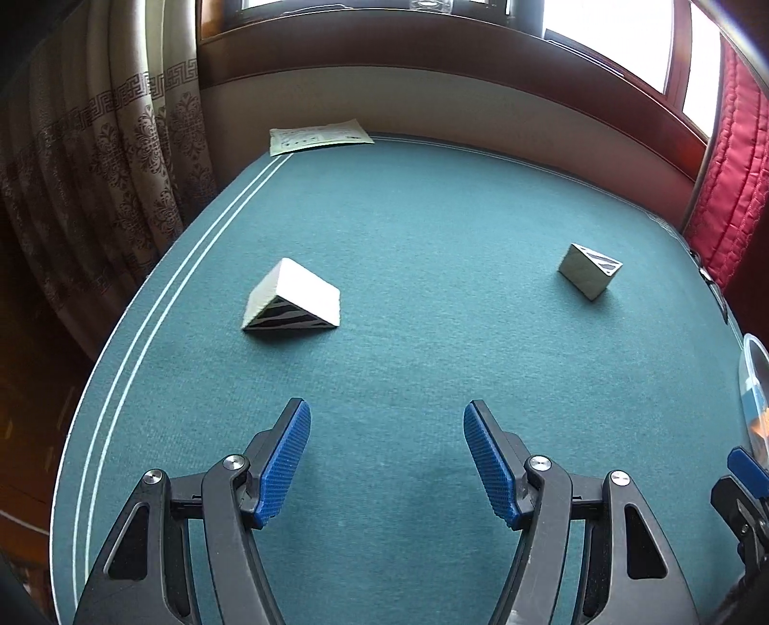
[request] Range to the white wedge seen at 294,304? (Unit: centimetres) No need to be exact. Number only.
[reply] 15
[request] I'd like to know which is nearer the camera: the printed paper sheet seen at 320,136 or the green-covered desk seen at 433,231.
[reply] green-covered desk
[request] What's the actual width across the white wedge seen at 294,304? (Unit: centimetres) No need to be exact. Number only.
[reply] 4
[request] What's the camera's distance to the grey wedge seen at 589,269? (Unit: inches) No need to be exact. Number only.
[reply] 8
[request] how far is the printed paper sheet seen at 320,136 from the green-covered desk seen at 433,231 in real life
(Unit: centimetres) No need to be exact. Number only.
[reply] 27
